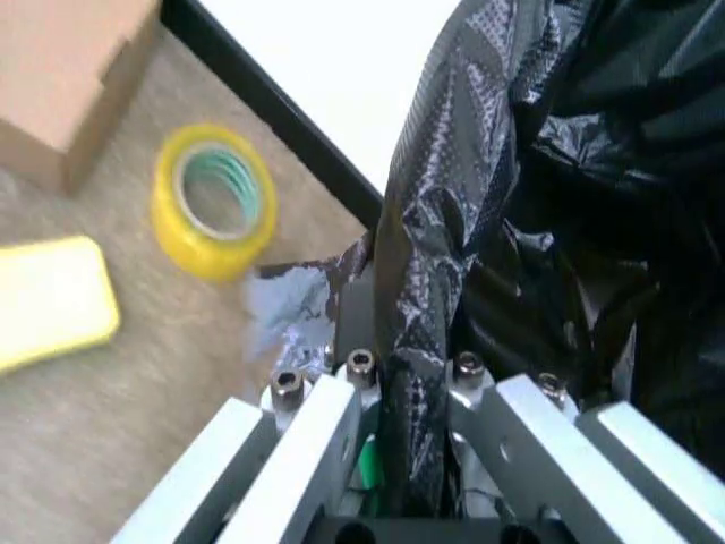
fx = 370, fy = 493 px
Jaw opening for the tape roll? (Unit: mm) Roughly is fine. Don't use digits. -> One hundred sixteen millimetres.
